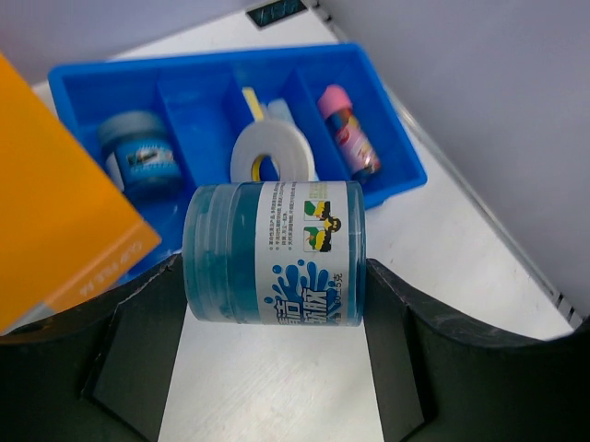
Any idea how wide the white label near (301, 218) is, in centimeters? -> 3.2 centimeters
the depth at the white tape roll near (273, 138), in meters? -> 0.356 meters
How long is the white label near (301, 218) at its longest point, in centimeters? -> 5.2 centimeters
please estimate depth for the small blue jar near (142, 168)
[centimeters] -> 31.3 centimeters
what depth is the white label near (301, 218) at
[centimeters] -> 12.7 centimeters
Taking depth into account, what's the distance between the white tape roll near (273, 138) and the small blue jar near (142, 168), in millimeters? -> 125 millimeters
